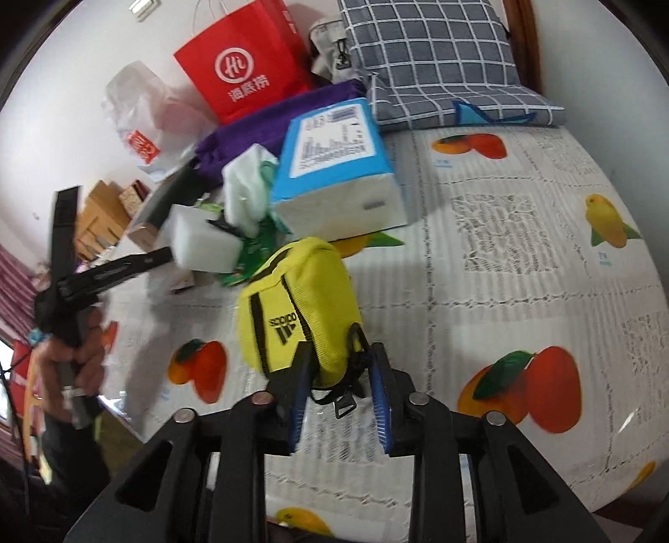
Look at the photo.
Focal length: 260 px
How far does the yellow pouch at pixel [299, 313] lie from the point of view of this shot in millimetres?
The yellow pouch at pixel [299, 313] lies at roughly 108 mm from the camera.
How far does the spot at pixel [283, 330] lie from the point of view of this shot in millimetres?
The spot at pixel [283, 330] lies at roughly 111 mm from the camera.
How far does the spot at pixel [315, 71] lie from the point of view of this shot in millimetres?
The spot at pixel [315, 71] lies at roughly 377 mm from the camera.
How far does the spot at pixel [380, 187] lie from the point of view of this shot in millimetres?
The spot at pixel [380, 187] lies at roughly 161 mm from the camera.
